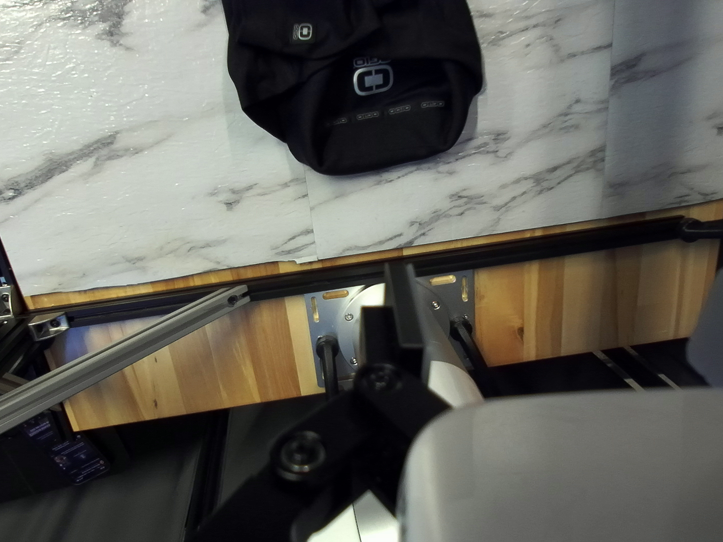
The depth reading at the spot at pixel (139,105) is 0.48 m.
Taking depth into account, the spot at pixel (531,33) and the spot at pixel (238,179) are 0.31 m apart.
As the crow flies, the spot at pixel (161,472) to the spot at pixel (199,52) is 0.82 m.
